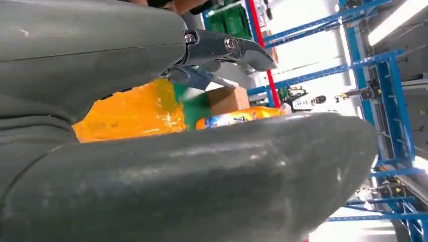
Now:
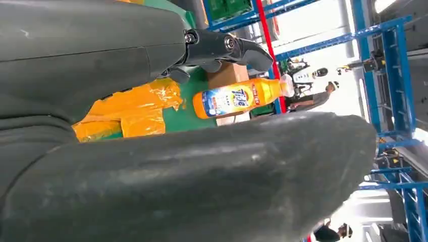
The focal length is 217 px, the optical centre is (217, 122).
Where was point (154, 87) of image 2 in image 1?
[160, 113]
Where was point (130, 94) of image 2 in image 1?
[138, 119]
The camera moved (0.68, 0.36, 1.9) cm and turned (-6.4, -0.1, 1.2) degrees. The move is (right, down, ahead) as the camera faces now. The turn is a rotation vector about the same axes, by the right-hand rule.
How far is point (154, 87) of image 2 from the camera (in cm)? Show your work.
In image 1: (160, 113)
Lens distortion: small
Without the rotation = (160, 113) rotated by (6.4, 0.1, -1.2) degrees = (159, 90)
Shift in x = 159 - 154 = 5 px, too small to triangulate
Depth ~ 47.7 cm
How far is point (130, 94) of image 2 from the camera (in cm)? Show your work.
In image 1: (138, 119)
Lens distortion: small
Without the rotation = (138, 119) rotated by (6.4, 0.1, -1.2) degrees = (138, 96)
Shift in x = 138 - 130 = 8 px, too small to triangulate
Depth ~ 40.6 cm
